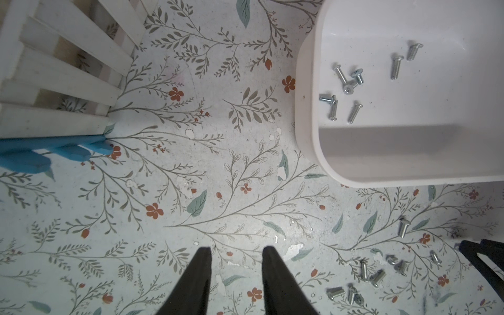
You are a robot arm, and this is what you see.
how far r the fingers from the short screw seen at (405, 223)
A. 56.4 cm
B. 11.8 cm
C. 25.8 cm
D. 123.3 cm
-> C
